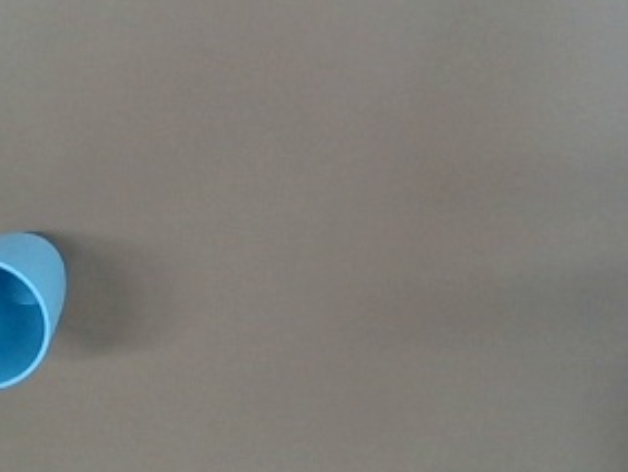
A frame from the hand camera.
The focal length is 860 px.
The surface at [265, 365] lies at roughly 59 cm from the camera.
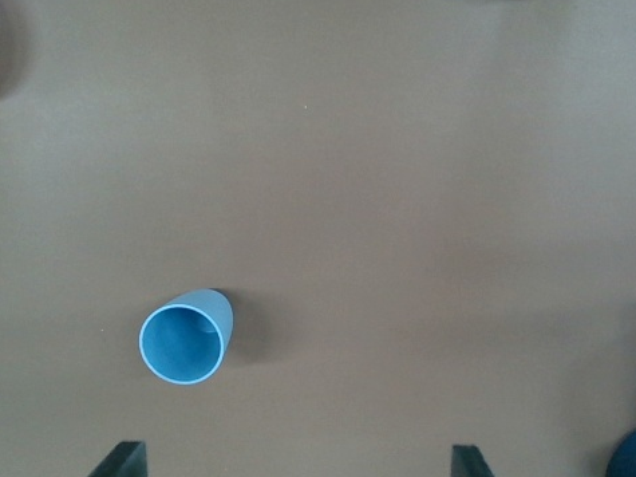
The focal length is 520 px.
The surface at [417, 440] lies at roughly 59 cm from the camera.
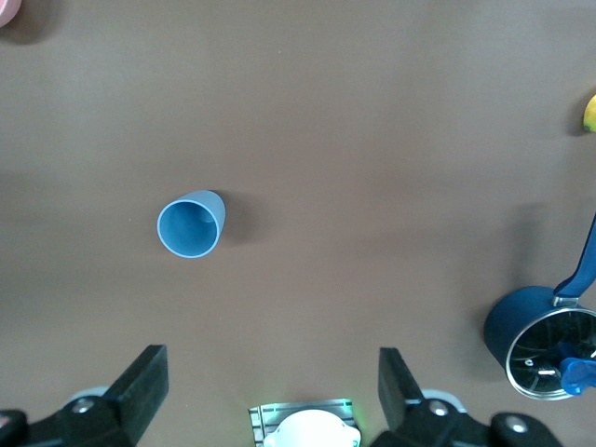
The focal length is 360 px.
The surface at [101, 304] lies at roughly 60 cm from the camera.
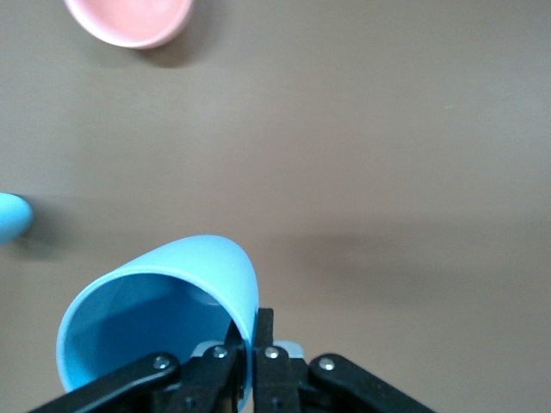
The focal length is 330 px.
The surface at [272, 351] lies at roughly 12 cm from the camera.
